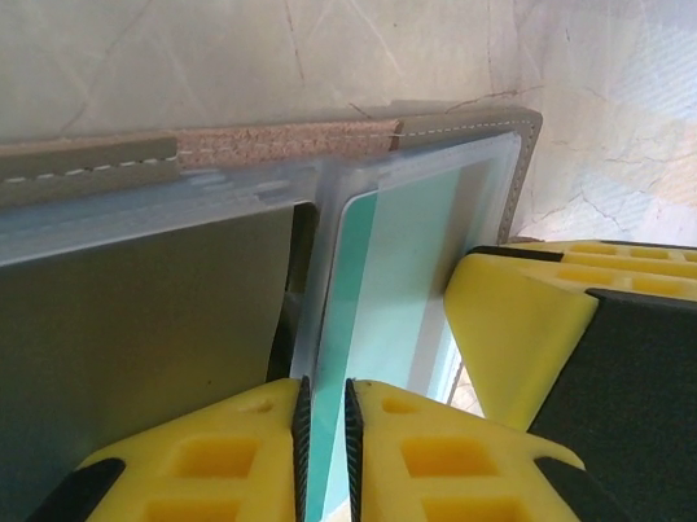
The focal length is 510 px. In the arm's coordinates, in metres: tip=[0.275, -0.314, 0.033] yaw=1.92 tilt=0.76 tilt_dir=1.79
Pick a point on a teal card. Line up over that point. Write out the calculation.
Teal card: at (403, 250)
Where the gripper would land: (311, 390)
Error right in the picture ≈ 0.027 m
Error up in the picture ≈ 0.018 m
Picture right, in the arm's axes = (cos(yaw), sin(yaw)) = (cos(1.92), sin(1.92)) = (-0.342, 0.940)
Picture up, in the arm's axes = (-sin(yaw), cos(yaw)) = (-0.940, -0.342)
Move = error right × picture right + error up × picture up = 0.027 × (-0.342, 0.940) + 0.018 × (-0.940, -0.342) = (-0.026, 0.019) m
New position = tip + move = (0.275, -0.314) + (-0.026, 0.019) = (0.249, -0.295) m
Distance to move = √((-0.026)² + 0.019²) = 0.032 m
Lined up before moving (within 0.02 m)? 0.032 ≥ 0.02, so no
